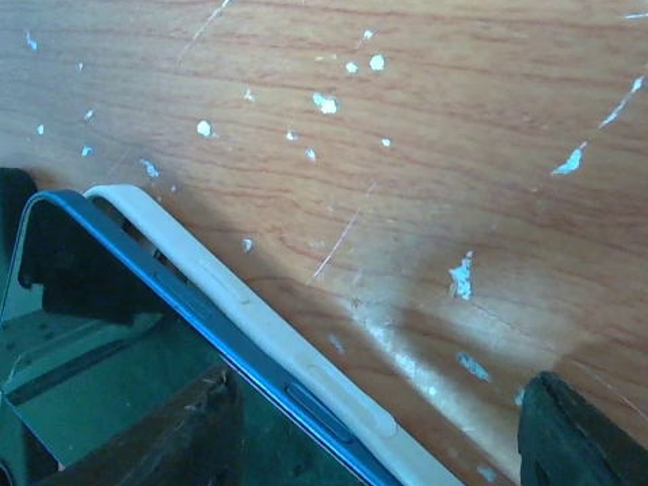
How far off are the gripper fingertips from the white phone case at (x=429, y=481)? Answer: roughly 23 millimetres
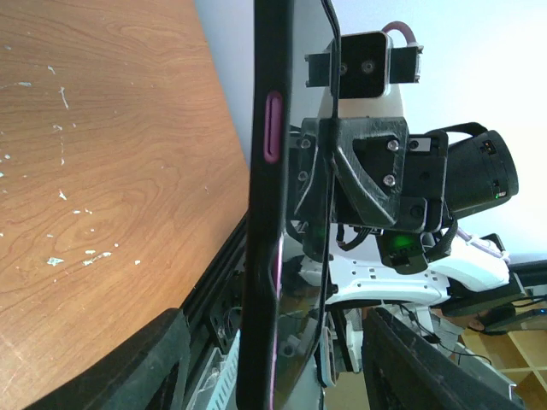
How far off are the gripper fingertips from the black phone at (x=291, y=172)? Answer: roughly 46 millimetres
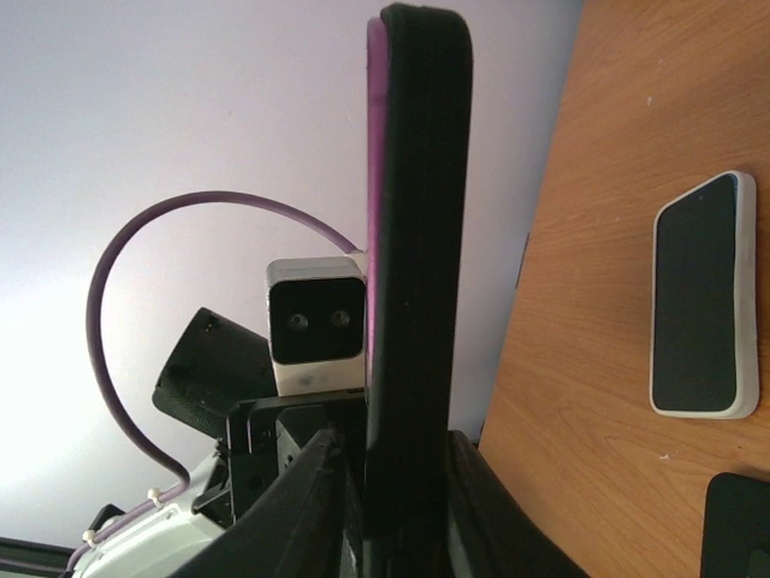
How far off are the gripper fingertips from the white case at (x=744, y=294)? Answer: roughly 258 millimetres
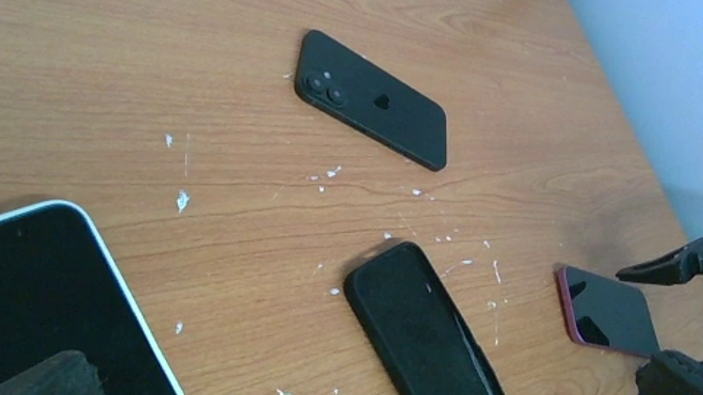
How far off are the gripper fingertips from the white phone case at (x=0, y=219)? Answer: roughly 220 millimetres
